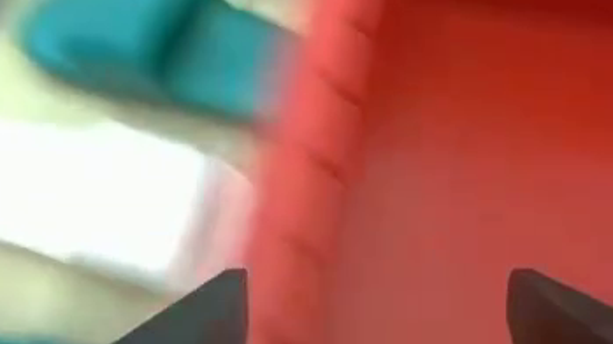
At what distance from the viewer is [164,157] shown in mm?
433

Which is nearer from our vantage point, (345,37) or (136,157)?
(345,37)

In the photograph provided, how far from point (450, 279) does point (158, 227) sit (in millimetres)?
206

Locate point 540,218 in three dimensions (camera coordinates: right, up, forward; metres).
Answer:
(0.165, -0.033, 0.392)

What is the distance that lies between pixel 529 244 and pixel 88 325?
0.30m

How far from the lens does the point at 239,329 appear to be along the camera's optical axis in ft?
0.32

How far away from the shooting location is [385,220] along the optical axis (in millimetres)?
393

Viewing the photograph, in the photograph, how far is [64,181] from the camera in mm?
426

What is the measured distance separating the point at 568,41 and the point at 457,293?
220mm

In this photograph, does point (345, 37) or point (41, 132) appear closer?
point (345, 37)

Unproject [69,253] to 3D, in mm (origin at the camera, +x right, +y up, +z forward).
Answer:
(-164, -57, 399)

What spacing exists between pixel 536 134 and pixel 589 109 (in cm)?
4.7

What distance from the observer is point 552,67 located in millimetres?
432

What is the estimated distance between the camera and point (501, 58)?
17.23 inches

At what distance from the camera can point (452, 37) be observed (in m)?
0.44

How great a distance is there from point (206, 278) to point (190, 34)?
0.589ft

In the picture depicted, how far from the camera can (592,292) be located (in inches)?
14.44

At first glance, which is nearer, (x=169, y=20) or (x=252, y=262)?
(x=252, y=262)

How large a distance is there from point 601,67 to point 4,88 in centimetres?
47.2

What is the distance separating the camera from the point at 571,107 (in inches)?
16.69

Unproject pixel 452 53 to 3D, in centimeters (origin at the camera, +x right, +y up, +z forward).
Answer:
(11.4, 9.2, 44.0)
